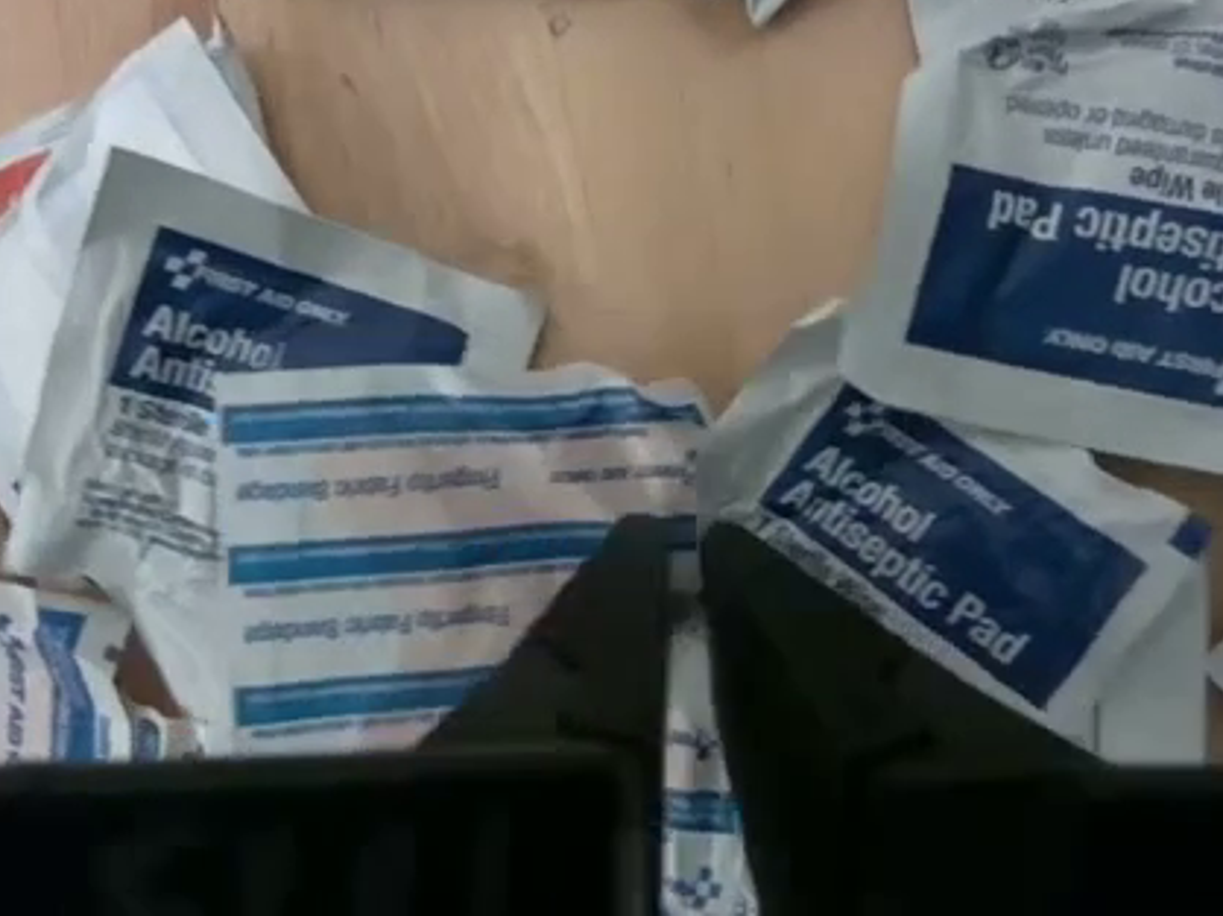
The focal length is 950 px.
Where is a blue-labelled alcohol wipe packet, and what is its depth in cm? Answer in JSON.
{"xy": [1016, 560], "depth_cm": 10.0}
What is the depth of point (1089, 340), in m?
0.098
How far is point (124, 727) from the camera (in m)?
0.120
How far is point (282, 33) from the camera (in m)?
0.121
